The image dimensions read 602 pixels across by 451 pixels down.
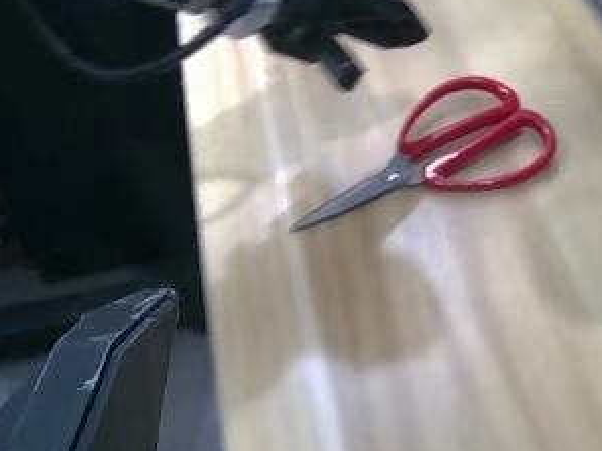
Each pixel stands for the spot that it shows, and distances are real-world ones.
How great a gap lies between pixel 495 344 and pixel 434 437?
6.1 centimetres

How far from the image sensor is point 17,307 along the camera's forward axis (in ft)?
3.681

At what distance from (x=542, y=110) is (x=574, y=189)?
72 millimetres

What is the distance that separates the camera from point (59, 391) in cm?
9.5

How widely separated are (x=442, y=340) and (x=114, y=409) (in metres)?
0.312

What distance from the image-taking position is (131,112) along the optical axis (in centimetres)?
85.9

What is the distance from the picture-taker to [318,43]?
1.451 ft

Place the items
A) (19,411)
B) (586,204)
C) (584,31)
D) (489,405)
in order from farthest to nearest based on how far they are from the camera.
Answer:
(584,31) > (586,204) > (489,405) > (19,411)

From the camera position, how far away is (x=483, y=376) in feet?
1.238

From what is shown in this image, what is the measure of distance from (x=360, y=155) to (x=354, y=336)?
0.444ft

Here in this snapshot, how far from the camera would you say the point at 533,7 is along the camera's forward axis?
0.587 metres

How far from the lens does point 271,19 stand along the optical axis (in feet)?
1.361

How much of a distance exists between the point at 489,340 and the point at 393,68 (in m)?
0.230

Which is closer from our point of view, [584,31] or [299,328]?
[299,328]

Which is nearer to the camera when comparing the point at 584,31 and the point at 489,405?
the point at 489,405

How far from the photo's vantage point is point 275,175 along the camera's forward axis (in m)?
0.487

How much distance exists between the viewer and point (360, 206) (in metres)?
0.463

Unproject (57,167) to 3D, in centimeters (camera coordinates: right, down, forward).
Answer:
(-31.7, -7.3, 108.4)

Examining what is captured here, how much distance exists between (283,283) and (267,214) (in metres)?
0.054

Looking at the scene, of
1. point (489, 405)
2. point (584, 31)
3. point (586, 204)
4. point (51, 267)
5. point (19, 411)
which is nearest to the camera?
point (19, 411)

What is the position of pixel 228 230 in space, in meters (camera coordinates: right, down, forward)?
(-0.040, 0.004, 0.458)

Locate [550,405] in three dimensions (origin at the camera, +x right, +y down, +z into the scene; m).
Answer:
(0.116, 0.084, 0.364)

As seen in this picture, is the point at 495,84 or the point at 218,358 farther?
the point at 495,84
